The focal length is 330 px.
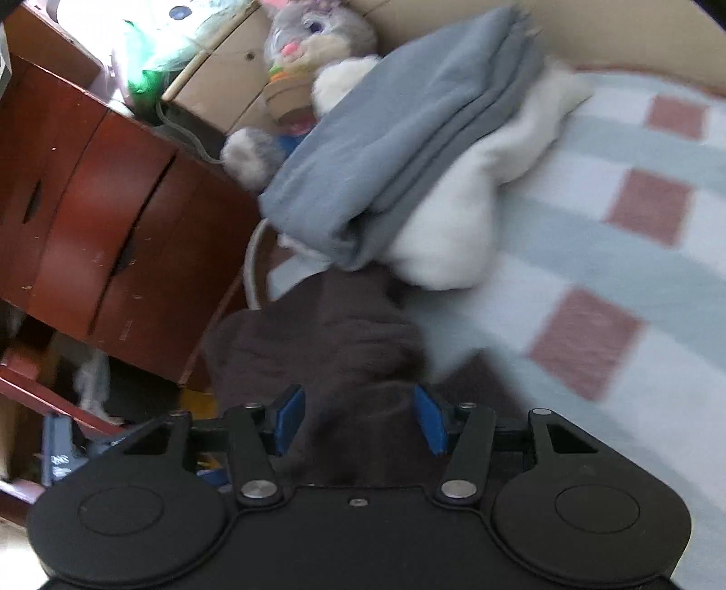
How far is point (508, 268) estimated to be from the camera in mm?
264

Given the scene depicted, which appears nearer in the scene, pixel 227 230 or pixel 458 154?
pixel 458 154

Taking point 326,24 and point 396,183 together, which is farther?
point 326,24

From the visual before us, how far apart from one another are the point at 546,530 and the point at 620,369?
19.1 cm

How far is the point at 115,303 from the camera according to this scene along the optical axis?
38.3 centimetres

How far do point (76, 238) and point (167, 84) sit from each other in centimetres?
38.6

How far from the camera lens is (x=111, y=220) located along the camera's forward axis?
1.110ft

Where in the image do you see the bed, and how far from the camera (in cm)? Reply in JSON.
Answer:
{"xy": [635, 282], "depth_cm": 18.0}

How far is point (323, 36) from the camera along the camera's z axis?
373 millimetres

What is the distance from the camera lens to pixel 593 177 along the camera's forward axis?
0.230 metres

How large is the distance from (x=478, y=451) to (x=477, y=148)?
208 mm

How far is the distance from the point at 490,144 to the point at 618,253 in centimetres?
12.8

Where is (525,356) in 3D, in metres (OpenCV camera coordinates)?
(0.125, 0.031, 0.226)

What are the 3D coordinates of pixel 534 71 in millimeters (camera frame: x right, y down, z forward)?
(146, -199, 193)

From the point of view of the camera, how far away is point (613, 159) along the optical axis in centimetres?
21.9

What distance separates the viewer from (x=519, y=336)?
0.236m

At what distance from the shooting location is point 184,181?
0.365m
